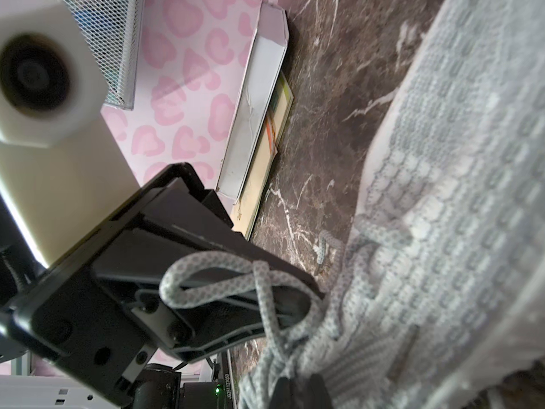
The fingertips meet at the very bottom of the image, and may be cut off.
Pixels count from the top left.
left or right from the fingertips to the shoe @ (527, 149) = right
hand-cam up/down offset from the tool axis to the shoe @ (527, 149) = up 0.07 m
